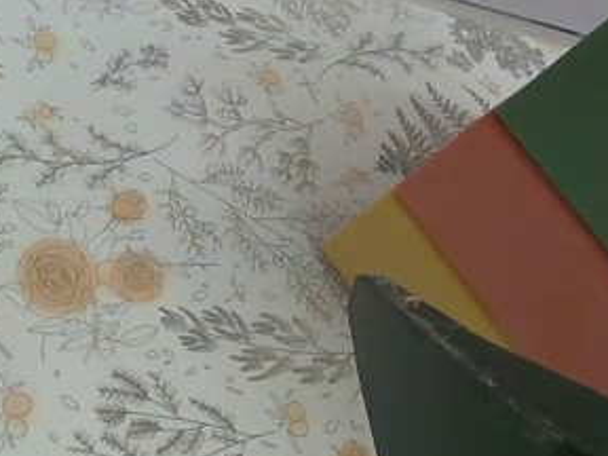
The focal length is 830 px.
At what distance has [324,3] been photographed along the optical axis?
55.6cm

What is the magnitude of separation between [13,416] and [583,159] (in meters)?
0.26

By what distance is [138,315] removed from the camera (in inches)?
15.94

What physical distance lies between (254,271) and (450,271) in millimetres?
102

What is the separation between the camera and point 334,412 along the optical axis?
435 mm

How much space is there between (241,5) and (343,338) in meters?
0.22

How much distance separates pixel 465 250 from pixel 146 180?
0.547 ft

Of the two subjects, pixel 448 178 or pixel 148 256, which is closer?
pixel 448 178

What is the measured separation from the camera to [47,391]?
0.37 meters

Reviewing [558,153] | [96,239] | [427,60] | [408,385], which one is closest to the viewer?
[408,385]

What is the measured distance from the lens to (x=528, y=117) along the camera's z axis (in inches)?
13.13

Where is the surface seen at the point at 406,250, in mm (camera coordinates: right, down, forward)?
(49, 11, 424)

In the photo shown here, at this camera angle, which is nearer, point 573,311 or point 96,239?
point 573,311

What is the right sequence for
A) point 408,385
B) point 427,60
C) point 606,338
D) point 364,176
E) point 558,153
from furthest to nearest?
point 427,60 → point 364,176 → point 606,338 → point 558,153 → point 408,385

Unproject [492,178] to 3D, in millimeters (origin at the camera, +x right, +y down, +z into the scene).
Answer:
(77, -21, 360)

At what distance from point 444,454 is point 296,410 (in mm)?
325

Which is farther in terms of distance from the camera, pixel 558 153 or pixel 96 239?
pixel 96 239

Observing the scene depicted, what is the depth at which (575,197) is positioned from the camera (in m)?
0.34

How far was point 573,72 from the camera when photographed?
1.026 feet

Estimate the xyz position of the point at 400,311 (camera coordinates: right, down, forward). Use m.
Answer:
(0.014, 0.012, 0.127)

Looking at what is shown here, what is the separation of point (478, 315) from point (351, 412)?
85mm

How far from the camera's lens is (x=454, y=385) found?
0.337 feet

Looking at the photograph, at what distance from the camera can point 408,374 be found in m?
0.12
